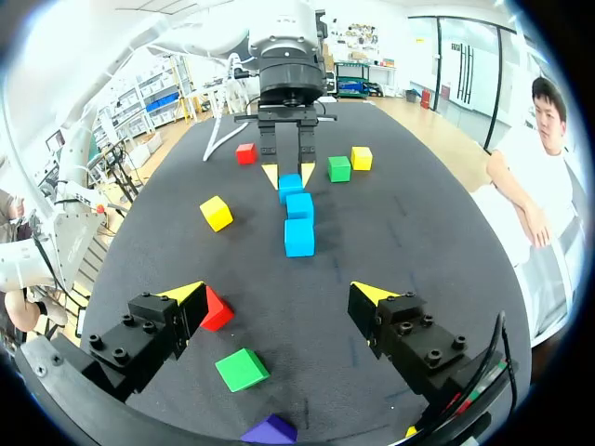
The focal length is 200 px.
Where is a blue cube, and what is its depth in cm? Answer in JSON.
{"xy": [298, 229], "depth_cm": 20.4}
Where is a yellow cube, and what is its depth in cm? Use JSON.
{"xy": [216, 211], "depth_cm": 23.9}
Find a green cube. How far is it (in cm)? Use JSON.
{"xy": [339, 167], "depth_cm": 28.0}
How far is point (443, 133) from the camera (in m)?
2.10
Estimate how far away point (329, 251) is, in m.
0.21
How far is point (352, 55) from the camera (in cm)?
294.3
